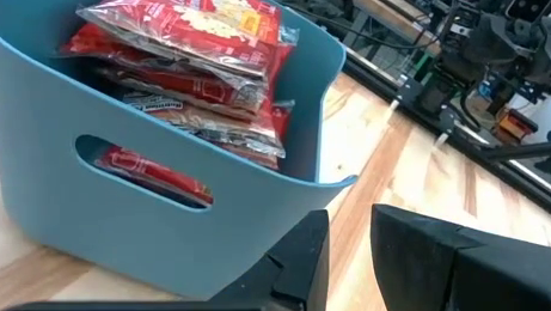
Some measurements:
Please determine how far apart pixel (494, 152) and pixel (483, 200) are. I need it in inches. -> about 6.3 inches
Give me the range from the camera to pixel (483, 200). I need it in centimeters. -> about 57.4 centimeters
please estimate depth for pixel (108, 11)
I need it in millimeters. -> about 227 millimeters
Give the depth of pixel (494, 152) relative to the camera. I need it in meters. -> about 0.686 meters
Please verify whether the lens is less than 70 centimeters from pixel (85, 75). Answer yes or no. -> yes
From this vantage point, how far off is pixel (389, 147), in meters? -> about 0.569 meters
